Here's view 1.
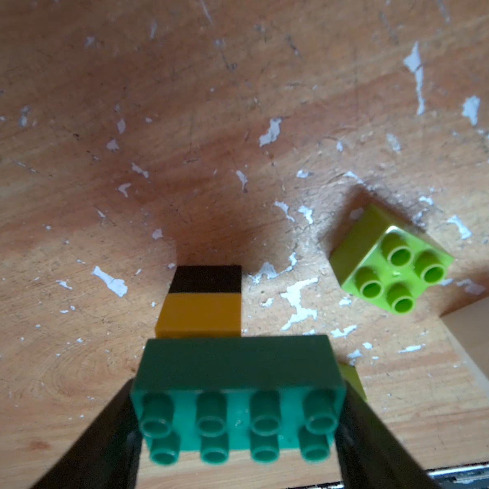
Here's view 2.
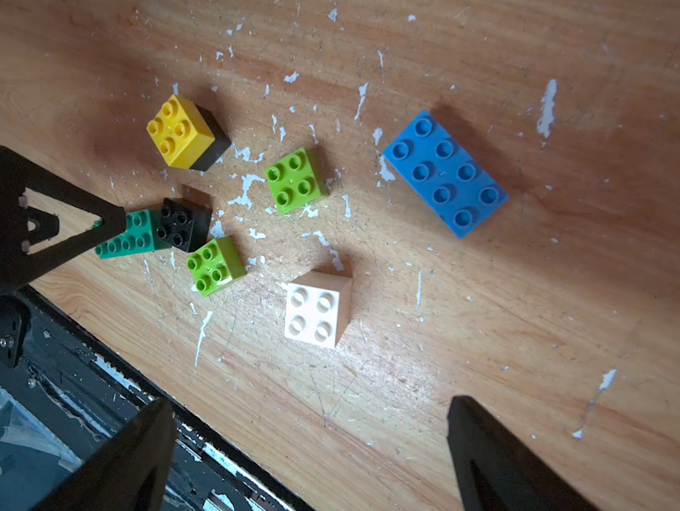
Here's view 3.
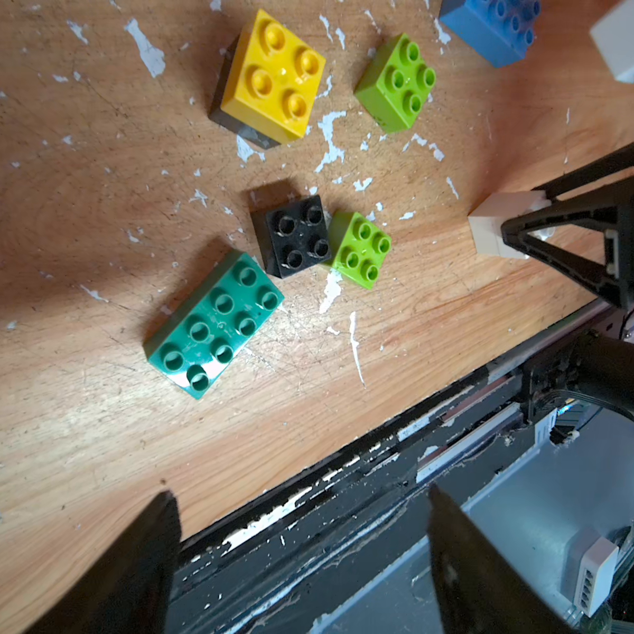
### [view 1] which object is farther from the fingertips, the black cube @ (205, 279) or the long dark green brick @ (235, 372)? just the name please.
The black cube.

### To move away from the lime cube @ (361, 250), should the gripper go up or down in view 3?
Down.

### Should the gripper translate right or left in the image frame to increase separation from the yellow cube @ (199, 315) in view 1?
Right.

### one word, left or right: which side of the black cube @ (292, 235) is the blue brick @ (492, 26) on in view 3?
Right.

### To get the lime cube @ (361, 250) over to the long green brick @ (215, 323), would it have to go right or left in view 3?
Left.

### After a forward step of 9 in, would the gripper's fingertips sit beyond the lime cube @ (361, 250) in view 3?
Yes.

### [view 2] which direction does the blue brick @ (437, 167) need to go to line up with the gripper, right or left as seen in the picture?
Left.

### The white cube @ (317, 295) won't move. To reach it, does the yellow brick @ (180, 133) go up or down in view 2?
Down.

